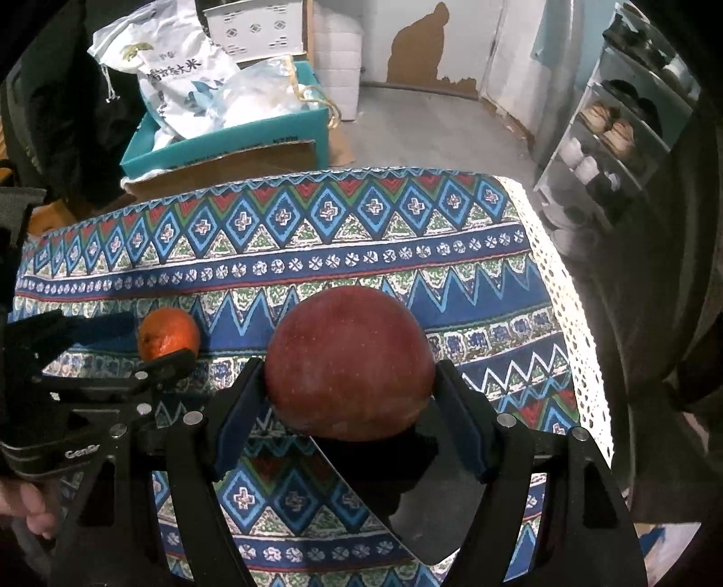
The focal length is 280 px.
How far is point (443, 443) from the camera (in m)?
0.14
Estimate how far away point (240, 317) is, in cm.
19.1
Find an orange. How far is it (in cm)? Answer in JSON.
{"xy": [166, 331], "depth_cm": 15.0}
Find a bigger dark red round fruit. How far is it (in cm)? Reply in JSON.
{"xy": [350, 361], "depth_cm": 9.2}
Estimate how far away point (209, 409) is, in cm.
7.7
